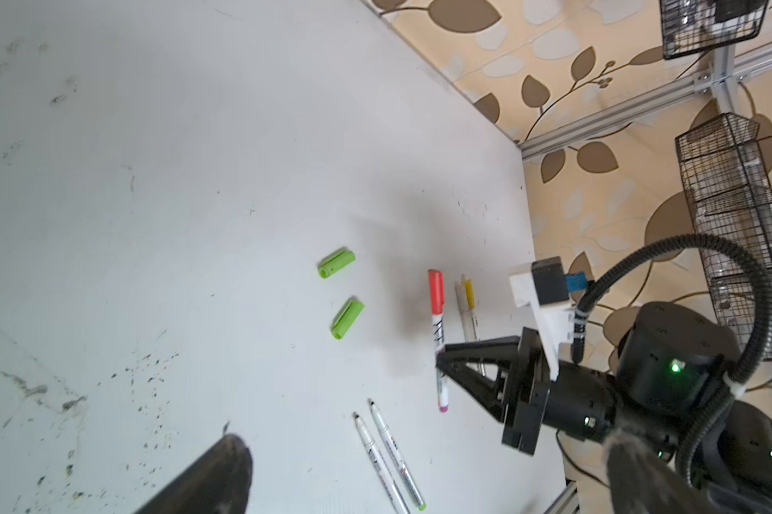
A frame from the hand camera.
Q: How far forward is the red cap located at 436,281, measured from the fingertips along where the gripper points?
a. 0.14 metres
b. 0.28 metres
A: b
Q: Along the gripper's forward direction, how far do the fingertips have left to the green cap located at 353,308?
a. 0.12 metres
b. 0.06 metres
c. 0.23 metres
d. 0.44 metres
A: c
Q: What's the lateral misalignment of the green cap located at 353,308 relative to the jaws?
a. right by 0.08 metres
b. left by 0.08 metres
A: b
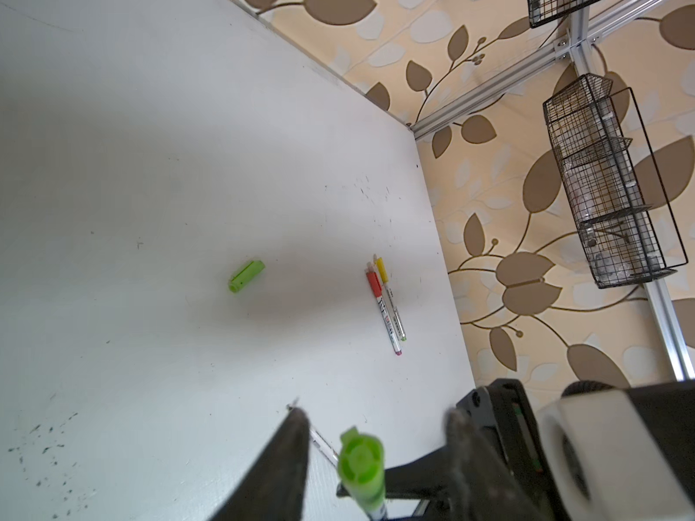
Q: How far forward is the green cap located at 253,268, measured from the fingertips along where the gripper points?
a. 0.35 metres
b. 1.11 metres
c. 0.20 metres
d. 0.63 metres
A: c
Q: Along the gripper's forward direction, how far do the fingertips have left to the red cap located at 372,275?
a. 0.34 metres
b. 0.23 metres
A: a
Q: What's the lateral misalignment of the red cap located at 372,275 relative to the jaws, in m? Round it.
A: left by 0.01 metres
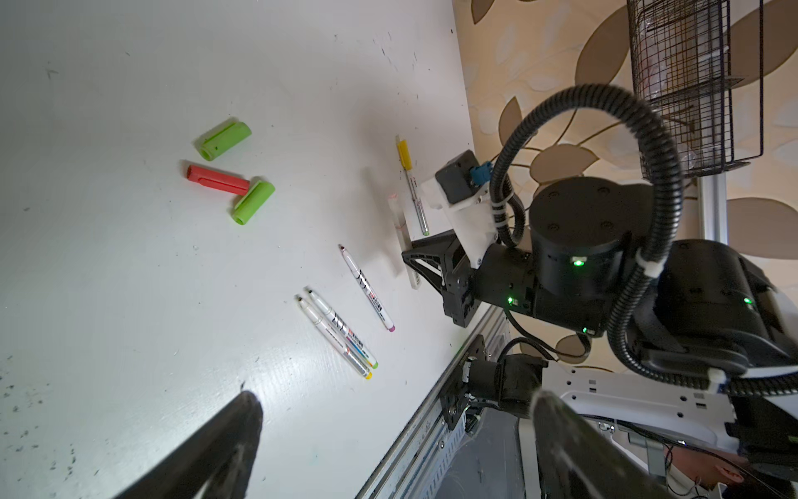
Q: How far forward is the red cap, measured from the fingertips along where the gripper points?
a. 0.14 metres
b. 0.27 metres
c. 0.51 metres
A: a
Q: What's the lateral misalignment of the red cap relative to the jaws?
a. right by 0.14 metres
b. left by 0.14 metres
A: b
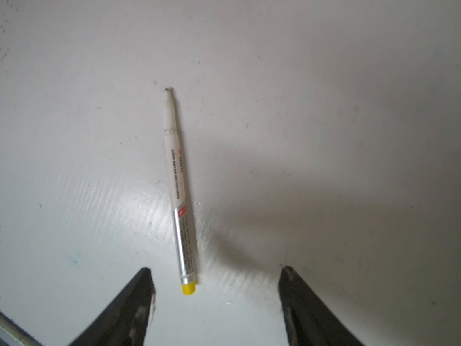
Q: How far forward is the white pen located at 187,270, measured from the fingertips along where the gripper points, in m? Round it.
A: 0.03 metres
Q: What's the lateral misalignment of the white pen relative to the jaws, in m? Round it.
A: left by 0.02 metres
